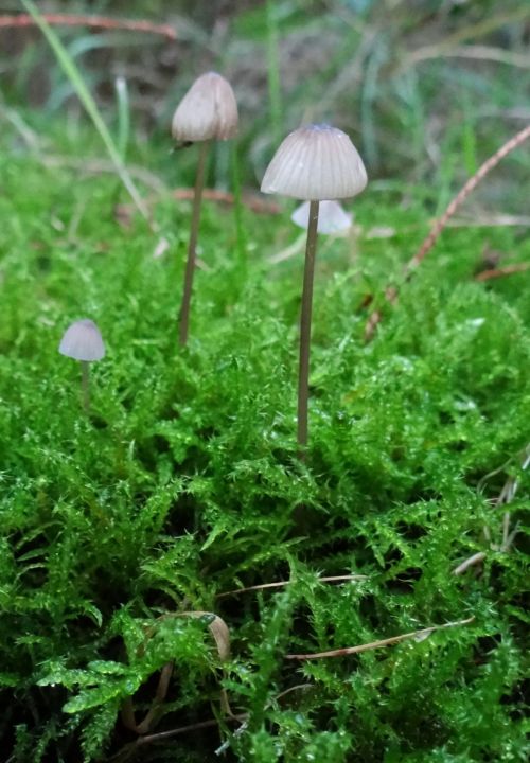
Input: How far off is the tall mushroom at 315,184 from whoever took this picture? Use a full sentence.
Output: The tall mushroom at 315,184 is at a depth of 17.4cm.
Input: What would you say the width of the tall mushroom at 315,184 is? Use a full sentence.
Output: The physical width of the tall mushroom at 315,184 comes out to 1.6cm.
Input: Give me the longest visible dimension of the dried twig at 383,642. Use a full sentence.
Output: Taking its longest dimension, the dried twig at 383,642 measures about 3.1cm.
